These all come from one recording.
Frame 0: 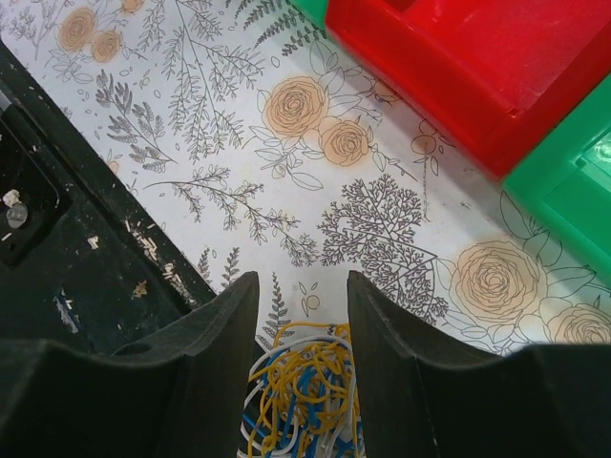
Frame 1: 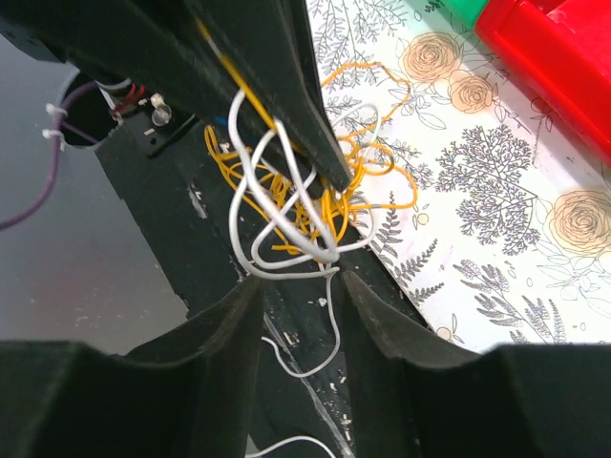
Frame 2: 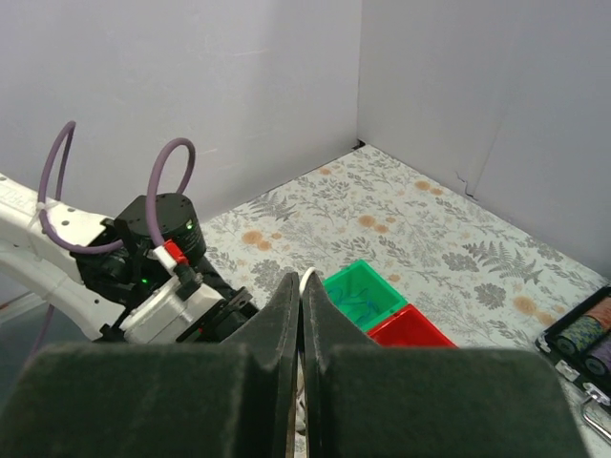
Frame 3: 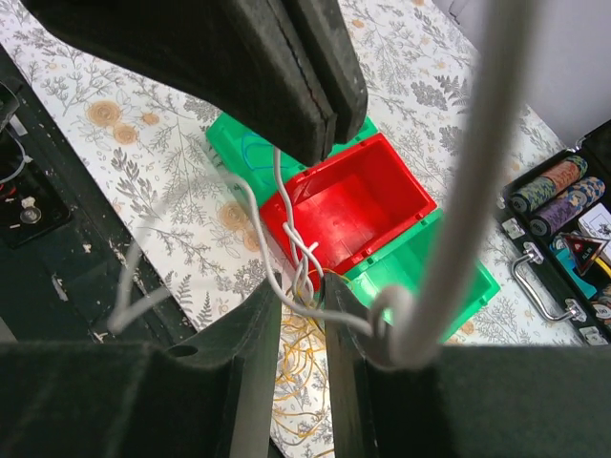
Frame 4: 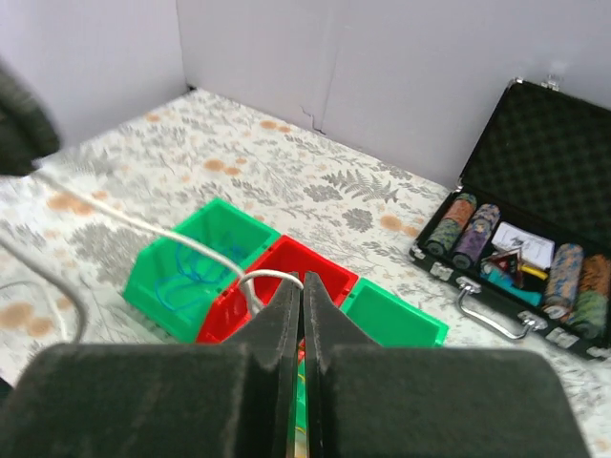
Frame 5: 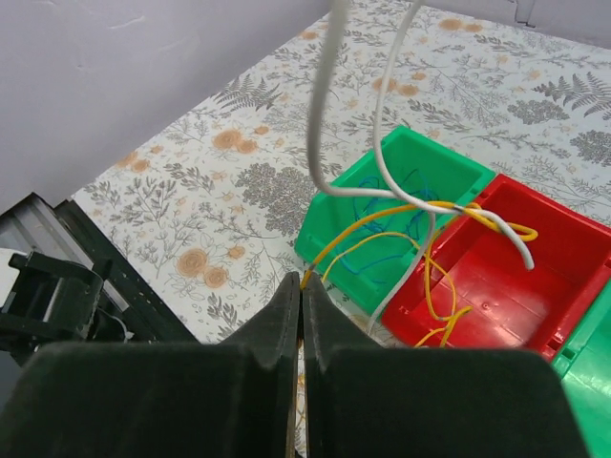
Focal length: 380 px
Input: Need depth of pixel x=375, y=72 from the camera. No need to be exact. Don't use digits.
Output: Sixty-two centimetres.
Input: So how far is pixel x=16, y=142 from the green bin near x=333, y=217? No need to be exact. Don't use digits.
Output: Forty-seven centimetres.
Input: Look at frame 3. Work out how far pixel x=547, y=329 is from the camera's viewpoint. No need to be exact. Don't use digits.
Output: Fifty-three centimetres.
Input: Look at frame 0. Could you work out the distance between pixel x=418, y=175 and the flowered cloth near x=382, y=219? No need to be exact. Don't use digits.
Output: Three centimetres.
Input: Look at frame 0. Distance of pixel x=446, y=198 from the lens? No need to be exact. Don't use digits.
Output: Nineteen centimetres.
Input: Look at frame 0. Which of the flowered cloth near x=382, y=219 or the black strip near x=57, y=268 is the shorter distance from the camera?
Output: The flowered cloth.
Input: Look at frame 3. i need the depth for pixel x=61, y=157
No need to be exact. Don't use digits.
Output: Forty-five centimetres.
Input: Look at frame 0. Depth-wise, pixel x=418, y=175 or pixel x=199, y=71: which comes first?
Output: Pixel x=418, y=175.
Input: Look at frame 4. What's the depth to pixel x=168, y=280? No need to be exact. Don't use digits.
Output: Fifty-two centimetres.
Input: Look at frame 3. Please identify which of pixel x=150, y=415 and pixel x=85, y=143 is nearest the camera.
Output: Pixel x=150, y=415.
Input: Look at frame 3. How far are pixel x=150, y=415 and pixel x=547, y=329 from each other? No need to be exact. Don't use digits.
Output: Sixty-two centimetres.
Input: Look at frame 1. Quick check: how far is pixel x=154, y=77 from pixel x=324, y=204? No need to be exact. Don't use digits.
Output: Seven centimetres.
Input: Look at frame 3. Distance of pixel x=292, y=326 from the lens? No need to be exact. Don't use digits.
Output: Forty-four centimetres.
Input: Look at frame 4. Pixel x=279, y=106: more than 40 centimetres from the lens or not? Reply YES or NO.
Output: YES.
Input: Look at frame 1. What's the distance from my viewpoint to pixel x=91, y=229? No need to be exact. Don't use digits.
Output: Thirty-four centimetres.
